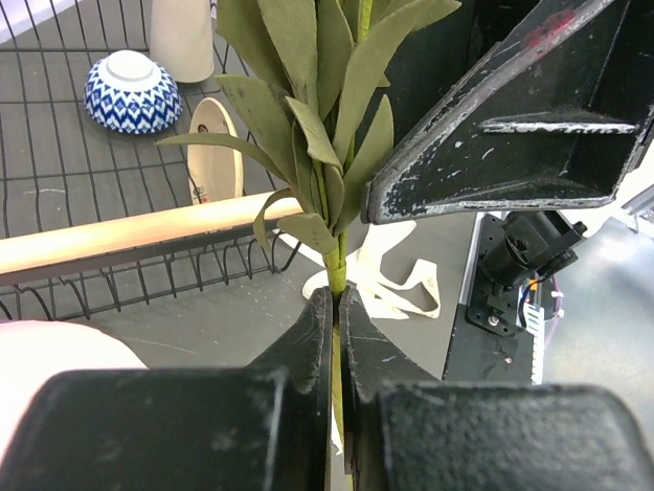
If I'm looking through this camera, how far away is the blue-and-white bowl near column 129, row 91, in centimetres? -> It's about 48.2 centimetres away.
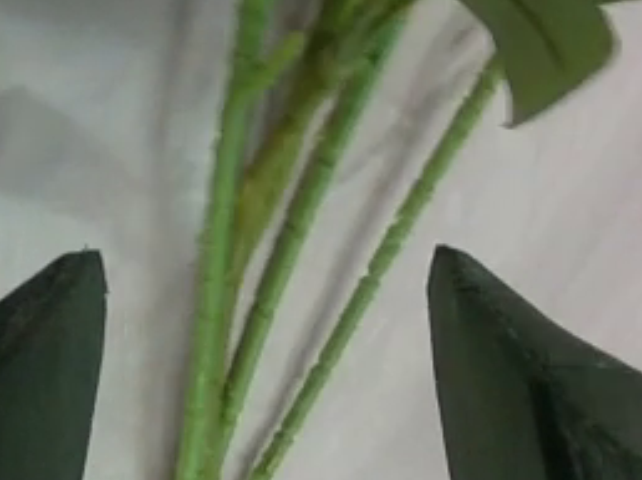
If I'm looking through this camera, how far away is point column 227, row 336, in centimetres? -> It's about 21.6 centimetres away.
